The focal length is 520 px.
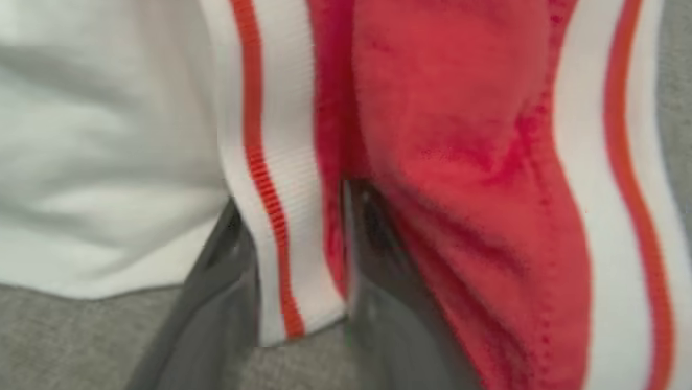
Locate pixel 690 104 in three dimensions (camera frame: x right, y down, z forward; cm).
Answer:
(8.5, -2.3, 13.5)

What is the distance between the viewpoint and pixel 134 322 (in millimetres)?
90

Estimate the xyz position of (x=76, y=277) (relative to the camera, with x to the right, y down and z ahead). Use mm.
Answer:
(-48, 15, 89)

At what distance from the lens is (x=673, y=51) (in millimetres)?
144

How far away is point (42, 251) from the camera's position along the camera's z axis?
0.089 meters

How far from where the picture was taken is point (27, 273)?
8.8 cm

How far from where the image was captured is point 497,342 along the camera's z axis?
80mm

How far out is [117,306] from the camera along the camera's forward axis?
3.56 inches

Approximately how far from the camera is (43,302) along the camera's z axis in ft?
0.290

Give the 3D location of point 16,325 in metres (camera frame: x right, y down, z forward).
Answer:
(-0.058, 0.023, 0.086)

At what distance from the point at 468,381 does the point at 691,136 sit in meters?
0.101

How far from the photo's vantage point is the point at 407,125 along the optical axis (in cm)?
7.9

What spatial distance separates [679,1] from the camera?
0.157 m
